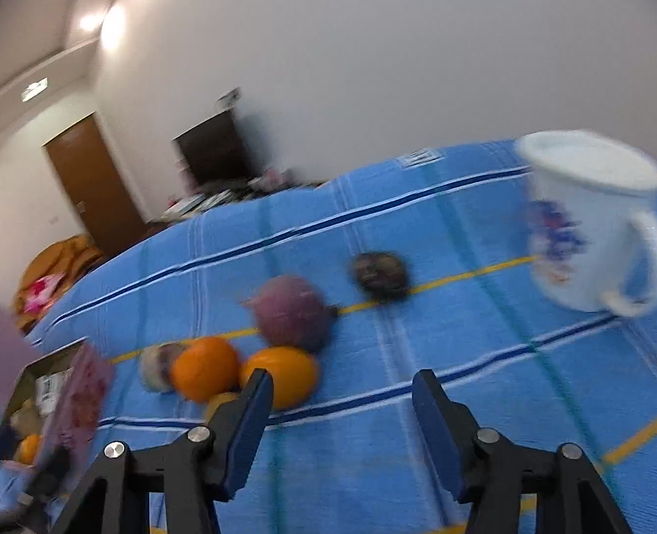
Distance of point x=204, y=179 from camera < 100 centimetres? Return a boolean.
Answer: False
If I'm looking through this camera, how far away is point x=485, y=388 in cm? Don't use digits.
Answer: Thirteen centimetres.
Determine whether point x=282, y=429 is located at a distance greater than 12 centimetres from the camera. Return a boolean.
Answer: True
Distance from camera: which is greater, point x=85, y=273 or point x=312, y=125?
Answer: Point x=85, y=273.
How much distance separates the camera from point x=505, y=161 in cm? Don't use digits.
Answer: Twenty-three centimetres.
Estimate the distance between the camera and point x=350, y=164. (Unit: cm) Don't use digits.
Answer: One hundred thirty-eight centimetres.
How far is point x=485, y=388 to point x=282, y=429 in cm? Don't use digits.
Answer: Eleven centimetres.
